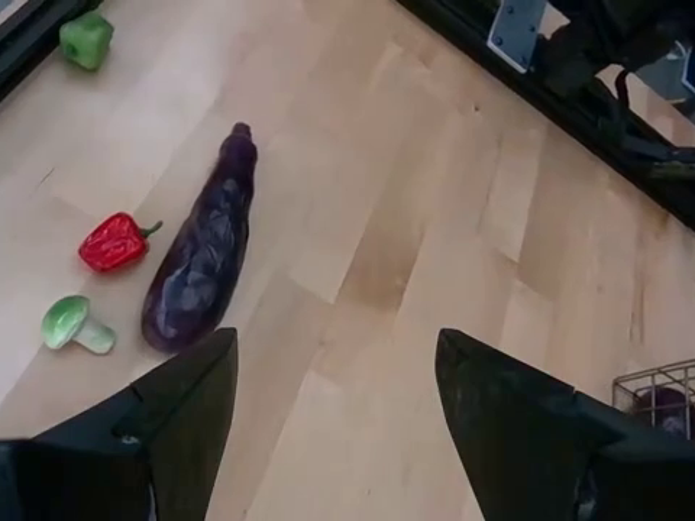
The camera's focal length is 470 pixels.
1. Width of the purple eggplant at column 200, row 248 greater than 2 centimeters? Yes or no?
yes
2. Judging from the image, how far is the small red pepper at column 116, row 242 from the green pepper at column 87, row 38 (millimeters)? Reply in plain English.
Straight-line distance, the small red pepper at column 116, row 242 to the green pepper at column 87, row 38: 132 millimeters.
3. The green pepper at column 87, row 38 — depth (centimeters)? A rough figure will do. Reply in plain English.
The camera sees the green pepper at column 87, row 38 at a depth of 28 centimeters.
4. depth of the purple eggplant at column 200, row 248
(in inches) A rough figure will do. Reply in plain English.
Relative to the camera, the purple eggplant at column 200, row 248 sits at a depth of 10 inches.
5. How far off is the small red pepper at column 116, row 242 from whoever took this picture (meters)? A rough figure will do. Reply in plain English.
The range from the camera to the small red pepper at column 116, row 242 is 0.26 meters.
